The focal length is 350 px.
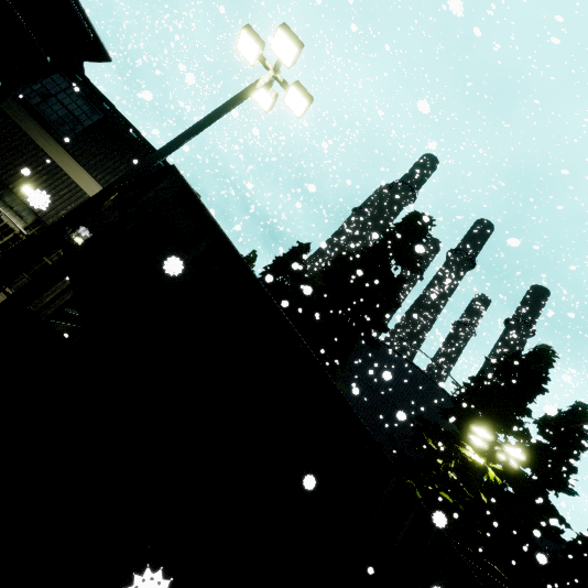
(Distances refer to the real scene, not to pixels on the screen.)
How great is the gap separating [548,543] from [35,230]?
1589 inches

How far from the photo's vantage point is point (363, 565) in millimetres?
6409

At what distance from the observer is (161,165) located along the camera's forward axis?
11.9 meters

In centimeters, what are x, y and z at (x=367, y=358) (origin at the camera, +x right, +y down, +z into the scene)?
(496, 431, 2435)

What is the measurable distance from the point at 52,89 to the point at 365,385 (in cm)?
2177

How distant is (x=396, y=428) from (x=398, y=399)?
1.76 metres

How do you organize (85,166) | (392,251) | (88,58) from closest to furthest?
(88,58) < (85,166) < (392,251)

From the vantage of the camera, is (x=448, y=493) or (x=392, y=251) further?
(x=392, y=251)

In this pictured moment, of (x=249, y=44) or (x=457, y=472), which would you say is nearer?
(x=249, y=44)

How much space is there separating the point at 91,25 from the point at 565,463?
2690cm

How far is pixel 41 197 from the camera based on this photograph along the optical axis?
2.71 m

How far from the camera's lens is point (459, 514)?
49.3 ft

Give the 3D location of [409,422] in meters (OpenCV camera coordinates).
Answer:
(7.20, 7.97, 22.85)

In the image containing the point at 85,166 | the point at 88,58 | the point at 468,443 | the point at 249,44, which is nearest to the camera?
the point at 88,58

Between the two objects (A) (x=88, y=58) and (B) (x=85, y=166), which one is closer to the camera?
(A) (x=88, y=58)

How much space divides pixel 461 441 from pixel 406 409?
639 cm

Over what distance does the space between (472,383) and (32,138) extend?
2040 cm

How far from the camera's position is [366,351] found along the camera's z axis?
24.6 meters

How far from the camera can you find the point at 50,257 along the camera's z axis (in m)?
10.5

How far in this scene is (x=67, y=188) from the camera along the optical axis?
10740 millimetres

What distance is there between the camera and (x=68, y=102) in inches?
440

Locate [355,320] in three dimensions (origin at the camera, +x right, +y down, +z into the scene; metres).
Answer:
(3.62, 1.56, 21.14)

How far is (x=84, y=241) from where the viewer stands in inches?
116
